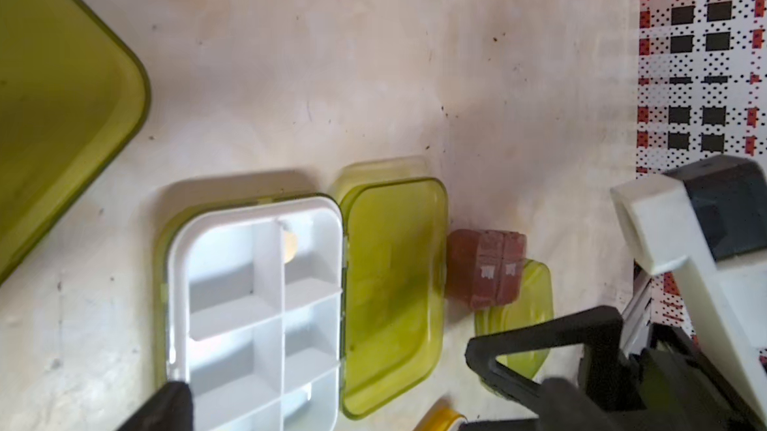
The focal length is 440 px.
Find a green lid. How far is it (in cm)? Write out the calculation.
Location: (393, 214)
Edge pixels: (394, 183), (395, 396)
Size in pixels = √((395 - 394)² + (396 - 183)²) = 213 px
Physical size ≈ 10.0 cm
Depth = focal length · physical size / size in pixels = 440 · 10.0 / 213 = 20.7 cm
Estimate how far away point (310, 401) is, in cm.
17.1
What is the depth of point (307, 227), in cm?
16.5
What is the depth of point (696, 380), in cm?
17.6
